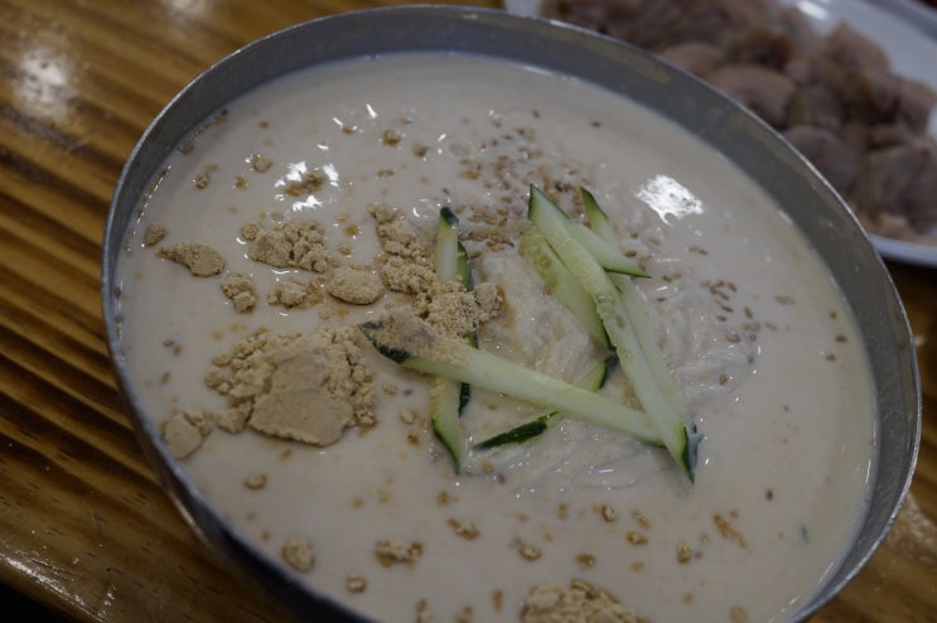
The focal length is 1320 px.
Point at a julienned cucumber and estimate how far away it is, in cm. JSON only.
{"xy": [512, 381], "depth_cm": 30.4}
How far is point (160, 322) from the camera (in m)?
0.31
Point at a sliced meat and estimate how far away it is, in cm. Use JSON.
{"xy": [757, 90], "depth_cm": 45.6}
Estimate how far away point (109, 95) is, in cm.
39.7
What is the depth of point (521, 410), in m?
0.31
